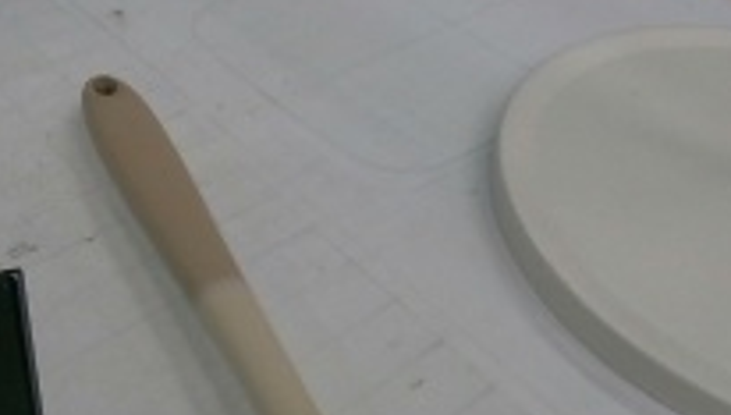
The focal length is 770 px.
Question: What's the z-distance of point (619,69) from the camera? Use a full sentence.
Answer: The image puts point (619,69) at a depth of 31.2 cm.

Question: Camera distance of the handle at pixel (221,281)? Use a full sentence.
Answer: The camera sees the handle at pixel (221,281) at a depth of 21.3 cm.

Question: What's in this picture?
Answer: A two-tone tan and beige handle with a hole at its end lies on a pale, faintly marked surface, beside part of a round off-white object and the edge of something dark.

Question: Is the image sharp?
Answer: No, it looks rather soft and blurry.

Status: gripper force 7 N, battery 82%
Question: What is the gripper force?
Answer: The gripper force is 7 N.

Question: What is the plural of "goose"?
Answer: The plural of "goose" is "geese".

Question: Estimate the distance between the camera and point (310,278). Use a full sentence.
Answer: Point (310,278) has a depth from the camera of 23.5 cm.

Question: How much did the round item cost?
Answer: The photo can't show what it cost, so I can't tell.

